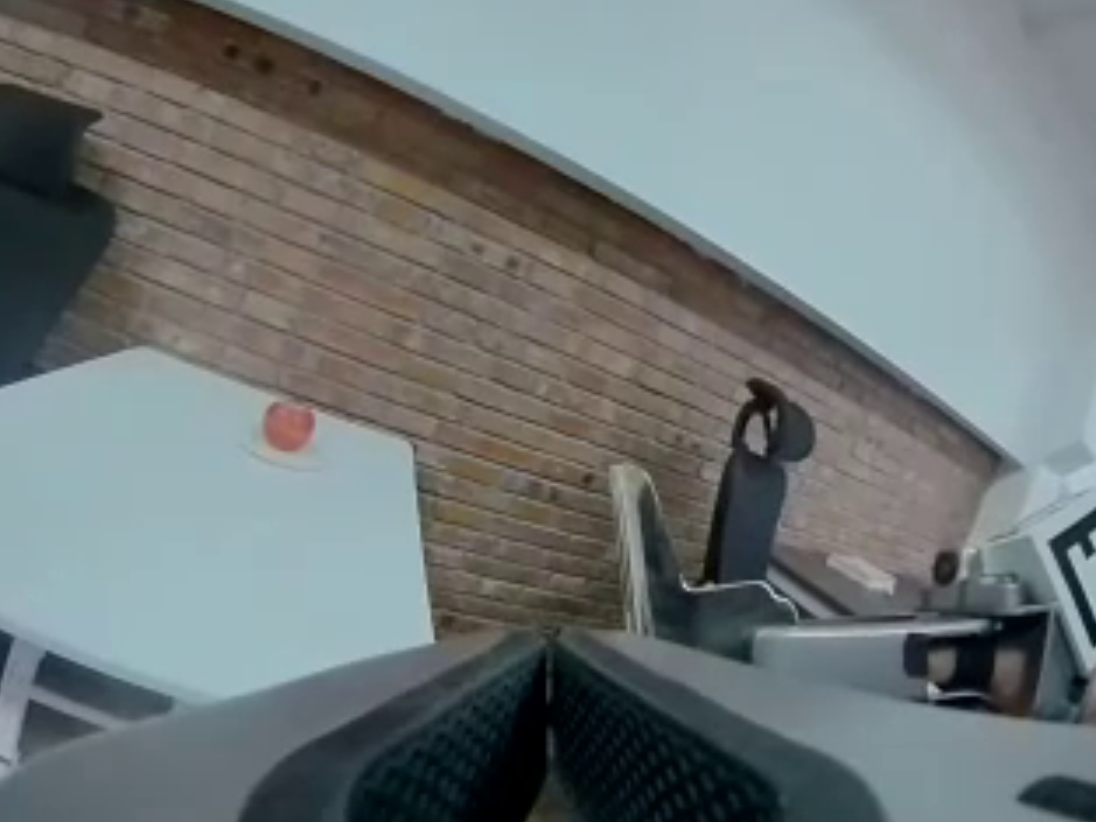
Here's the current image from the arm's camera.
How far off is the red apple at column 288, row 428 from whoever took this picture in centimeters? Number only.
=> 76.6
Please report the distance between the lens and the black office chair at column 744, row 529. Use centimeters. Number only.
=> 102.5
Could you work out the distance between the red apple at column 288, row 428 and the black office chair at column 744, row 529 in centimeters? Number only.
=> 88.2
